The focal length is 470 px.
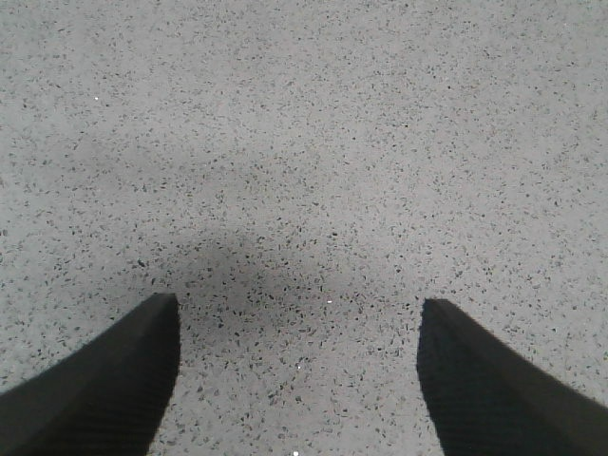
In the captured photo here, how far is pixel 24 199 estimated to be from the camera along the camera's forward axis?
288 mm

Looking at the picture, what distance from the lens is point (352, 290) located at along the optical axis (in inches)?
11.02

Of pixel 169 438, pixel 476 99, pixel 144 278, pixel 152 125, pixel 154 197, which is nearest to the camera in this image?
pixel 169 438

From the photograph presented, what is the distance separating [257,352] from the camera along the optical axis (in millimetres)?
261

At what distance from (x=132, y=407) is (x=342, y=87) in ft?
0.976

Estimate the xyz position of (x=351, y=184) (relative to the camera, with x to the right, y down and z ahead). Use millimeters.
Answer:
(33, -21, 310)

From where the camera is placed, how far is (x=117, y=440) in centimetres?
7.5

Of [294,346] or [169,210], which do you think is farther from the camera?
[169,210]

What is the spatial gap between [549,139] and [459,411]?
1.014 ft

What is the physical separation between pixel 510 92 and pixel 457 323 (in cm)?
30.9

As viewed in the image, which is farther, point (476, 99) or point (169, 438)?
point (476, 99)

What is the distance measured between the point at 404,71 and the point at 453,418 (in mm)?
308

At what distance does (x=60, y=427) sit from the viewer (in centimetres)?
6.1

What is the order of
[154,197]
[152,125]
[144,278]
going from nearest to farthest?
[144,278] → [154,197] → [152,125]

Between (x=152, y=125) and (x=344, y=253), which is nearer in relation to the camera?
(x=344, y=253)

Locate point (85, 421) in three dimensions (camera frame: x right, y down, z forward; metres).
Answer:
(-0.030, 0.028, 0.065)

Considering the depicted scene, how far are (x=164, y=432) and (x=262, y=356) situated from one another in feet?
0.201

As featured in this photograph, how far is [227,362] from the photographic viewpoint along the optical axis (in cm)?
25.7

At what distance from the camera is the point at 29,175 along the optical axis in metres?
0.295

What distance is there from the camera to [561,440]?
6.1cm

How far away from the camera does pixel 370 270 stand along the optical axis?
286 mm

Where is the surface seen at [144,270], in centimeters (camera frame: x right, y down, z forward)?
(-9.1, 3.1, 27.5)

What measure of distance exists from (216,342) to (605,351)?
9.01 inches
